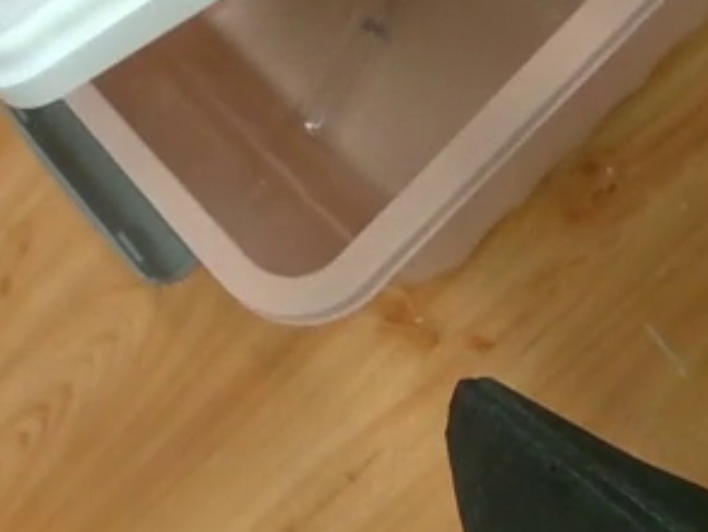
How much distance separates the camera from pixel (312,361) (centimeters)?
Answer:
45.1
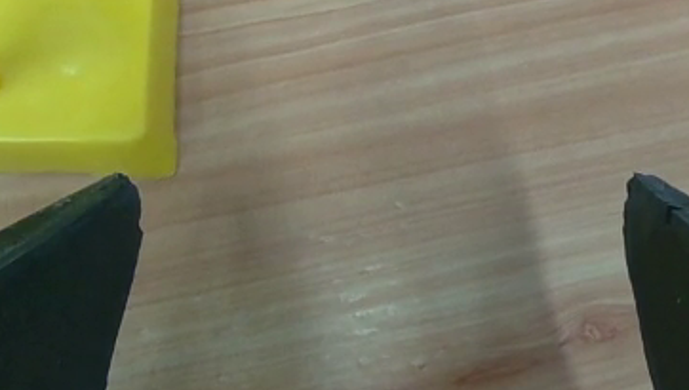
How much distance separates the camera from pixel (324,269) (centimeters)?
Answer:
18.6
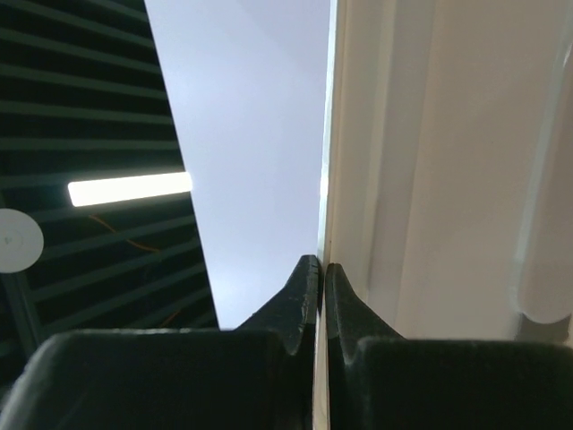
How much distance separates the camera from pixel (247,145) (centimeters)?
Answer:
68.1
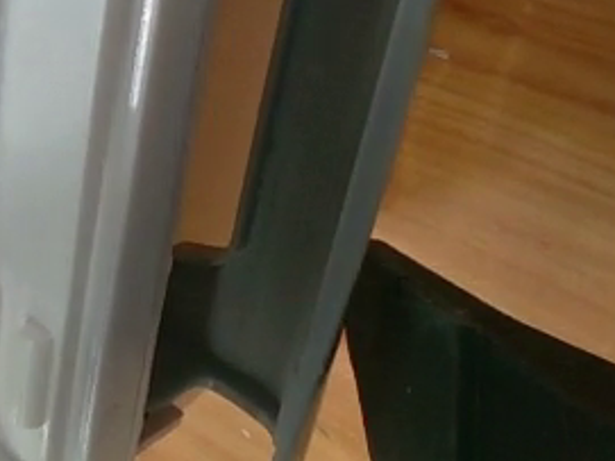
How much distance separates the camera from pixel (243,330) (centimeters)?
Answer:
14.9
